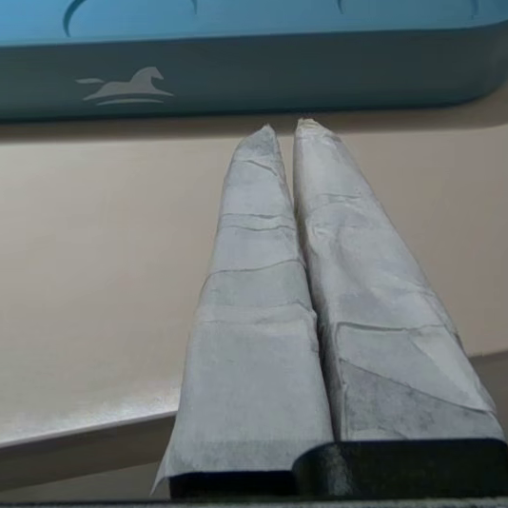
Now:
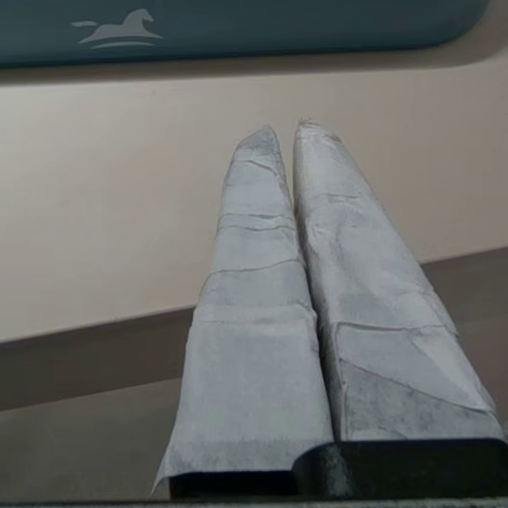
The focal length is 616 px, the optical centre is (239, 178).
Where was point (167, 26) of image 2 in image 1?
[178, 83]
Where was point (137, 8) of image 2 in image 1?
[146, 65]
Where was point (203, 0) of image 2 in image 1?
[217, 58]
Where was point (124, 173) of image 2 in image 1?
[131, 247]
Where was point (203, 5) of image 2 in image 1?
[217, 63]
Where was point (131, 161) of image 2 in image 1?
[139, 233]
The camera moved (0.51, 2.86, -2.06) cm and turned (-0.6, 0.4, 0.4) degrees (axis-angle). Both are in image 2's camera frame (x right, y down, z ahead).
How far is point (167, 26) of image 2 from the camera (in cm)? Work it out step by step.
Match in image 1: (178, 83)
Lens distortion: small
With the camera's turn undone = (178, 83) rotated by (0.6, -0.4, -0.4) degrees = (173, 77)
Disparity in y = 77 - 26 = 51 px
Pixels from centre = 77 - 178 = -101 px
Depth = (focal length × move down - pixels from centre × move ahead) / disparity = (616 × 2.86 - (-101) × (-2.06)) / 51 = (1761.76 - 208.06) / 51 = 1553.7 / 51 = 30.5 cm
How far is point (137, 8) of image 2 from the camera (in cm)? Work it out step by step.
Match in image 1: (146, 65)
Lens distortion: small
With the camera's turn undone = (146, 65) rotated by (0.6, -0.4, -0.4) degrees = (141, 59)
Disparity in y = 59 - 8 = 51 px
Pixels from centre = 59 - 178 = -119 px
Depth = (focal length × move down - pixels from centre × move ahead) / disparity = (616 × 2.86 - (-119) × (-2.06)) / 51 = (1761.76 - 245.14) / 51 = 1516.62 / 51 = 29.7 cm
